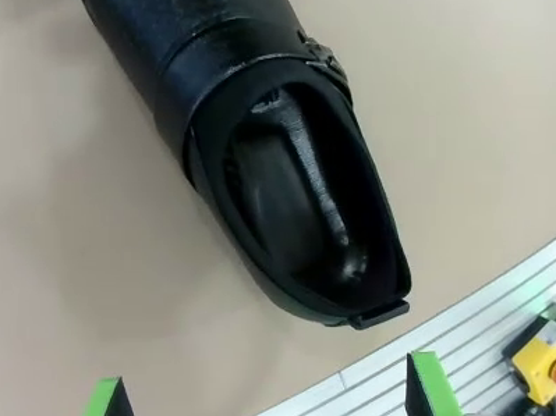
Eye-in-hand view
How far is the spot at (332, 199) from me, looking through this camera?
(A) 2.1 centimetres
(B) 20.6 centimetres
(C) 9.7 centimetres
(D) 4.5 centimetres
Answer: (B) 20.6 centimetres
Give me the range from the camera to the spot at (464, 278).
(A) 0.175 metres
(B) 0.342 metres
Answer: (B) 0.342 metres
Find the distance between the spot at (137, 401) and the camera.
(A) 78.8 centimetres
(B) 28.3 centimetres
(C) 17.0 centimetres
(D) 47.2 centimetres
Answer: (B) 28.3 centimetres
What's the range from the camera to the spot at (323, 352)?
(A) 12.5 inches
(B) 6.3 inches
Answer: (A) 12.5 inches
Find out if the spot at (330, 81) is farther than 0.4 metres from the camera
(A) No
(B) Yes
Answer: (A) No
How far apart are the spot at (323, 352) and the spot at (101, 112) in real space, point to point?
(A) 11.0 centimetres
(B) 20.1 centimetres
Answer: (B) 20.1 centimetres
